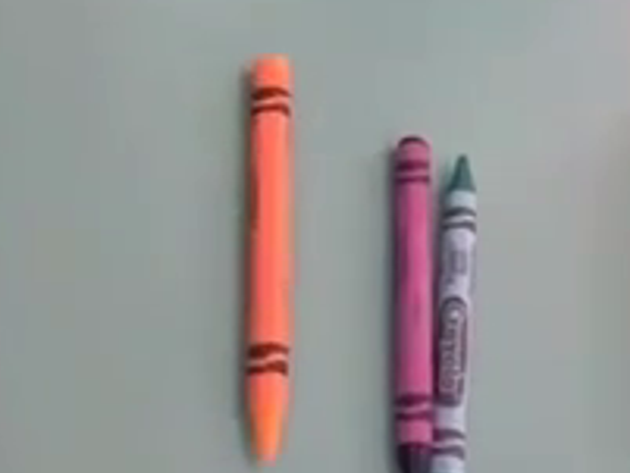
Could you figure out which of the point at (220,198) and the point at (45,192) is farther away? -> point at (220,198)
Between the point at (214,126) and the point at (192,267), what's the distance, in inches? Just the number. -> 1.4
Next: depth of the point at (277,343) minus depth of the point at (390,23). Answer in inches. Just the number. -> -3.0
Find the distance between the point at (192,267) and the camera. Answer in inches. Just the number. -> 8.3
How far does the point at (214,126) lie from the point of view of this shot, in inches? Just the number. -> 9.0
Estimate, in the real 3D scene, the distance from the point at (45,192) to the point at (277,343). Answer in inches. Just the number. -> 2.2
